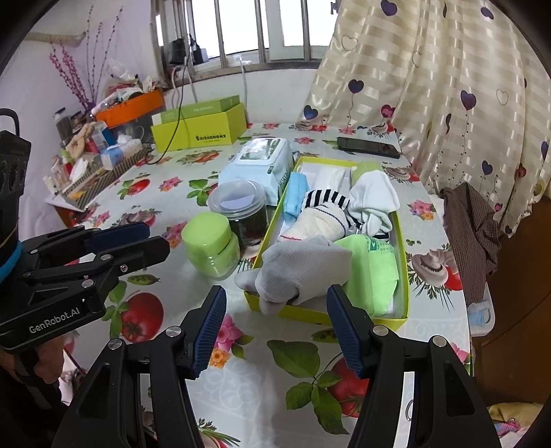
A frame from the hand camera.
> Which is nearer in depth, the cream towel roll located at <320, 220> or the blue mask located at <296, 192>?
the cream towel roll
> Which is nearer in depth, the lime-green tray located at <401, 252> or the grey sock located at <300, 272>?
the grey sock
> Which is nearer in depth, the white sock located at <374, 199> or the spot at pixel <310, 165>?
the white sock located at <374, 199>
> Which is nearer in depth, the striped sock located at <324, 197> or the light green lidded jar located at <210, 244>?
the light green lidded jar
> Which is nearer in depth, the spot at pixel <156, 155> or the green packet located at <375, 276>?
the green packet located at <375, 276>
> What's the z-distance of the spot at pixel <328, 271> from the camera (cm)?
around 16.7 cm
